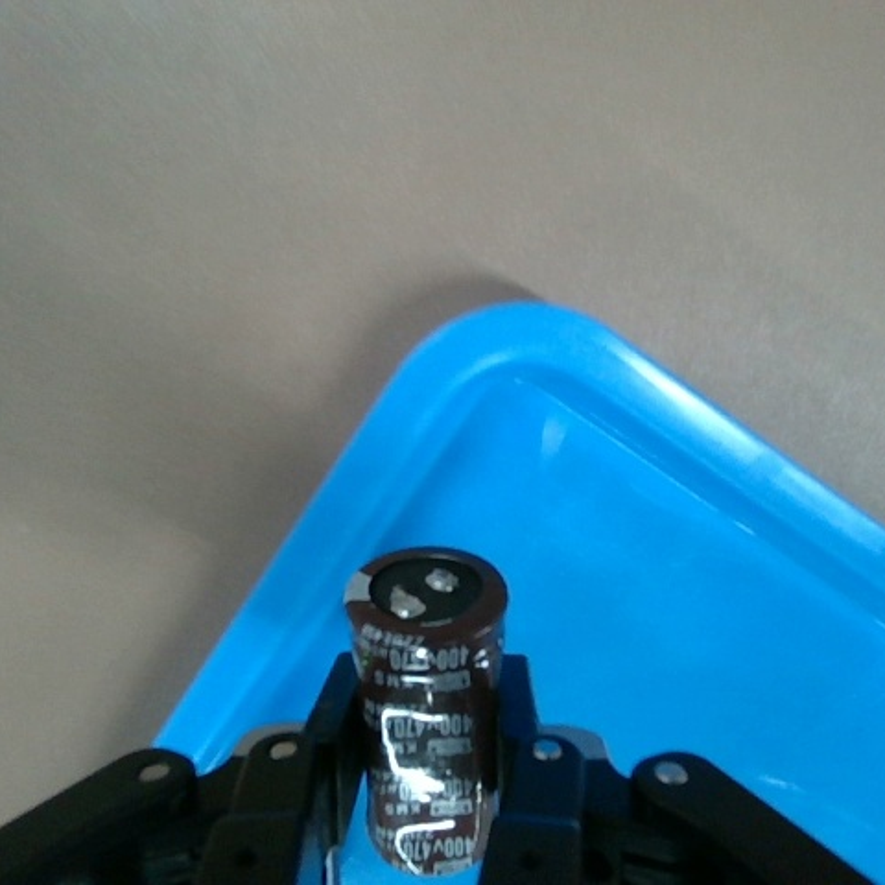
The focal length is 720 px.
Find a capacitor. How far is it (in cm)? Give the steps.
Location: (424, 712)
Endpoints: (364, 711), (498, 711)
Apparent size = 498 - 364 = 134 px
Actual size ≈ 2.5 cm
Distance = focal length × actual size / apparent size = 720 × 2.5 / 134 = 13.4 cm
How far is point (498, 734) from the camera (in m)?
0.134
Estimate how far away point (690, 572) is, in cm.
22.0
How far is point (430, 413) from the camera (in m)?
0.173
